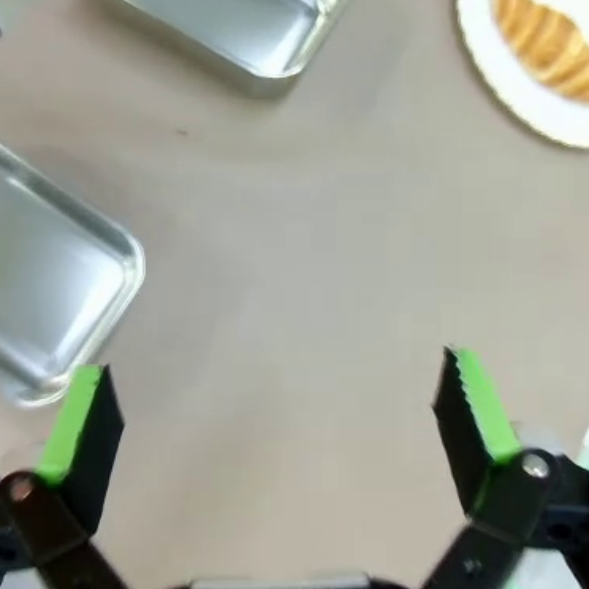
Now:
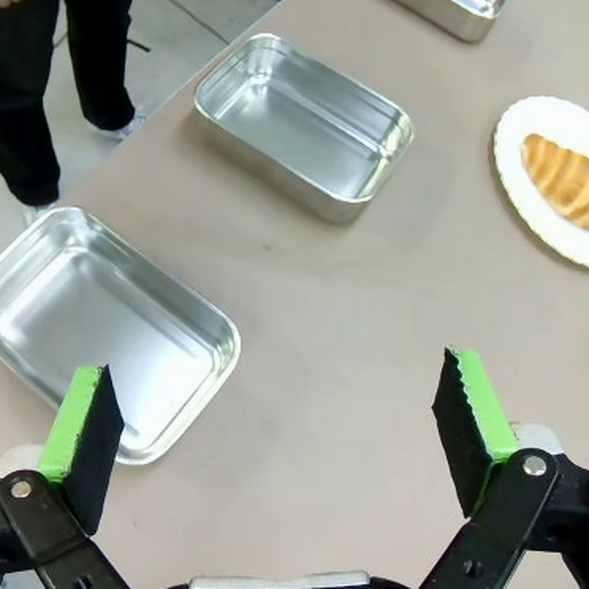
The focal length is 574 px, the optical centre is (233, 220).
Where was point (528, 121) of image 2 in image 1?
out of view
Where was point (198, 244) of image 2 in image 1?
[103, 134]
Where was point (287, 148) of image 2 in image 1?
[206, 9]
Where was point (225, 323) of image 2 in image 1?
[128, 240]
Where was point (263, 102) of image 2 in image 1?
out of view
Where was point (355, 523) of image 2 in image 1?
[292, 444]
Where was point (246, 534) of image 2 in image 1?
[173, 461]
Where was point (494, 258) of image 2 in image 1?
[456, 132]
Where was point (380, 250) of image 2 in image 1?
[318, 126]
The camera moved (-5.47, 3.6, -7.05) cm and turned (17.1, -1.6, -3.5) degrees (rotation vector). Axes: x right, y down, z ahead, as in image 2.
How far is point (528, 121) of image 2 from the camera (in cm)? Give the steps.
In image 1: out of view, so can't triangulate
Estimated depth ~ 59.3 cm
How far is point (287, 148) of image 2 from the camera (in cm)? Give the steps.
In image 1: (206, 9)
Lens distortion: too large to triangulate
Estimated depth ~ 54.6 cm
